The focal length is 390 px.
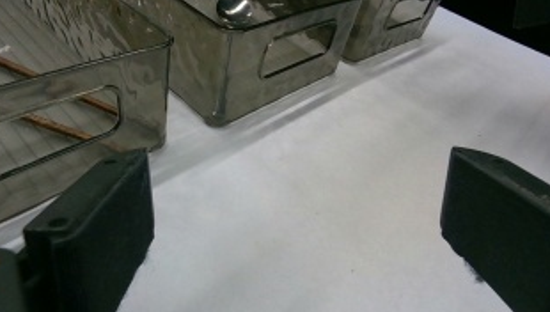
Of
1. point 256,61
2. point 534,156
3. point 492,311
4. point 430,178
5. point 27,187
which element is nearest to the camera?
point 27,187

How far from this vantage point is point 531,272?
2.91 inches

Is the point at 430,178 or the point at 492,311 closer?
the point at 492,311

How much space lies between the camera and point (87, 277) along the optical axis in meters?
0.067

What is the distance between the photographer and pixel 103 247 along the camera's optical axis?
0.236 feet

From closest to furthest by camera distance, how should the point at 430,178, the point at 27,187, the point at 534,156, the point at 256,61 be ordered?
the point at 27,187
the point at 256,61
the point at 430,178
the point at 534,156

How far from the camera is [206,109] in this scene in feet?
0.868

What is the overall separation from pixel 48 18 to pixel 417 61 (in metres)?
0.355

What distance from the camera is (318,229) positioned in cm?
22.6

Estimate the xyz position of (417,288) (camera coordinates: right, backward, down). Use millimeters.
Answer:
(77, -212, 72)

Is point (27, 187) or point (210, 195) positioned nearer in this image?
point (27, 187)

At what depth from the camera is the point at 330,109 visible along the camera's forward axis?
31.6 centimetres

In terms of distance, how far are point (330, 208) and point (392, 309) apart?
0.066 m

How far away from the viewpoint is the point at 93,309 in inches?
2.73

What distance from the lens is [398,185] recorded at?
0.879 feet

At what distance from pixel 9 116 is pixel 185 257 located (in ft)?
0.334

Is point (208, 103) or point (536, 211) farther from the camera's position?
point (208, 103)

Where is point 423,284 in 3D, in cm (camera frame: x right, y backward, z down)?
(8.1, -21.4, 7.0)

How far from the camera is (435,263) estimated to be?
22.6cm

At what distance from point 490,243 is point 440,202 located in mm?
192

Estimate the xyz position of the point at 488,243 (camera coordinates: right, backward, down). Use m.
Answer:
(0.046, -0.084, 0.019)

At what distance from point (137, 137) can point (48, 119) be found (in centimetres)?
6.1

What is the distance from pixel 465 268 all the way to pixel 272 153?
0.137 metres
